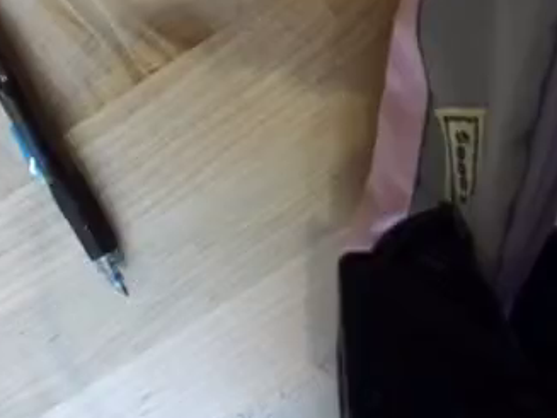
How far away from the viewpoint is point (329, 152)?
248mm

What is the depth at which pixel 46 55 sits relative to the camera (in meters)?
0.245

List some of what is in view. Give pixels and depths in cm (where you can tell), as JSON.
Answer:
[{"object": "fabric", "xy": [532, 23]}, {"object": "dark pen", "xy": [22, 140], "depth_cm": 24.4}]

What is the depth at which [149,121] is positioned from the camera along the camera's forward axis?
0.249 meters

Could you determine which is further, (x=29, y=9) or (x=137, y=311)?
(x=137, y=311)

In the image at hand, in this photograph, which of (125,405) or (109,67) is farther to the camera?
(125,405)

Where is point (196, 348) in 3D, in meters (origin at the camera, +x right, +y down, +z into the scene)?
(-0.034, 0.059, 0.265)

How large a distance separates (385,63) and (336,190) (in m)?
0.054

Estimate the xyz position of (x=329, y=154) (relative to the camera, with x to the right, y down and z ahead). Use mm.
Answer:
(21, -22, 248)

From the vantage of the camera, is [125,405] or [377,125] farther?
[125,405]

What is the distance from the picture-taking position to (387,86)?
0.770 feet

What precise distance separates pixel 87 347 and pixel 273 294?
0.265ft

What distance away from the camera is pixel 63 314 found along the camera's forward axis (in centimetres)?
26.5

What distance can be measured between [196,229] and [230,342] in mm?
50

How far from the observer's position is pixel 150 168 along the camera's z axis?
0.826 ft

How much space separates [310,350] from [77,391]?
0.100 m

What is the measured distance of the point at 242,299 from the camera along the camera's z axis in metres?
0.261

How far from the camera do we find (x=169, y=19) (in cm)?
24.1
